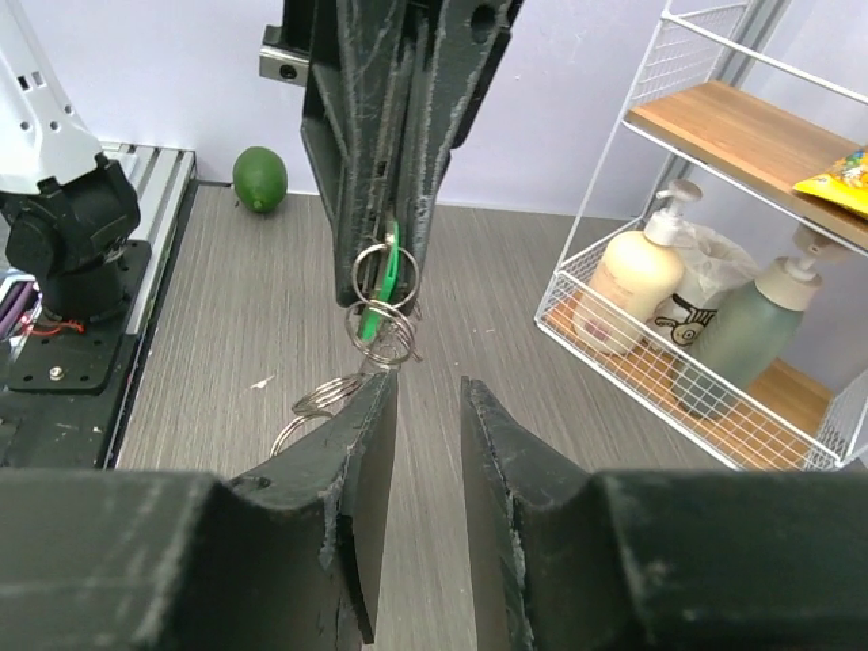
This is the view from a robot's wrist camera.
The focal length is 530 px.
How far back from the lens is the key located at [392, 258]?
14 centimeters
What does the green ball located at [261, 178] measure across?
6 centimeters
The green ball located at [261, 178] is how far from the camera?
62 centimeters
